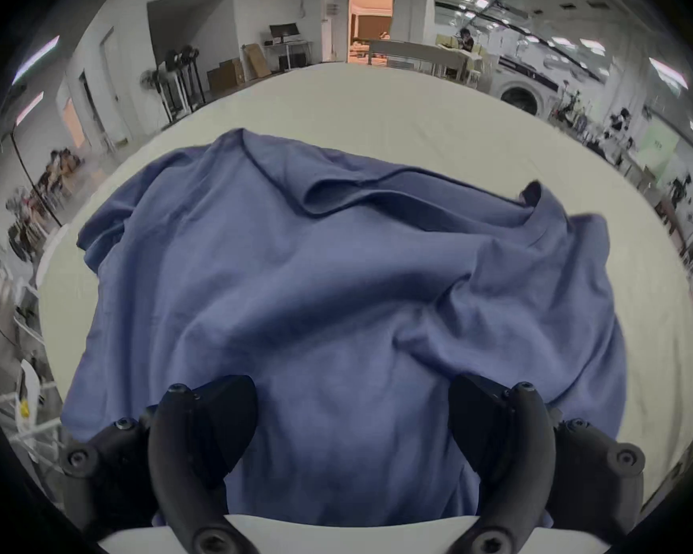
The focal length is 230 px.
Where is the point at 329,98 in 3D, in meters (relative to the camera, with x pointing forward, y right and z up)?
(0.308, -0.032, 0.306)

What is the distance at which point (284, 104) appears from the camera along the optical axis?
0.966ft

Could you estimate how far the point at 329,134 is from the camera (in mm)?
225

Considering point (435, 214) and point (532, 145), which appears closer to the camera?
point (435, 214)

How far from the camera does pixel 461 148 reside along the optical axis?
8.68 inches

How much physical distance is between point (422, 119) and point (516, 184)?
0.554 ft

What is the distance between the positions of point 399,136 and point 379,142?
3.4cm

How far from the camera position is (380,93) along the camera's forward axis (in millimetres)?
339

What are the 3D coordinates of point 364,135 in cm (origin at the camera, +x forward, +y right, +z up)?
(22.3, 2.0, 16.0)

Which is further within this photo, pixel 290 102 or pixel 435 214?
pixel 290 102

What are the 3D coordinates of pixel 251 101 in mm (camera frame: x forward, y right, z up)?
(316, -181, 330)

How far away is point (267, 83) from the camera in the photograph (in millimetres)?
387

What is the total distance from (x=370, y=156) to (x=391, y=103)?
219 millimetres

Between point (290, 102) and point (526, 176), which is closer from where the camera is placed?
point (526, 176)

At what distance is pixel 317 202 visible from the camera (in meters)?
0.193

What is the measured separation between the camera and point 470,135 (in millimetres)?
252

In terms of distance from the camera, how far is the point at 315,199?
0.636 feet

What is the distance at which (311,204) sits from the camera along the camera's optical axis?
19.2 centimetres

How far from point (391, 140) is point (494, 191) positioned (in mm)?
124

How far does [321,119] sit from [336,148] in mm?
94

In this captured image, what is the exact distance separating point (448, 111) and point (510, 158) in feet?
0.534
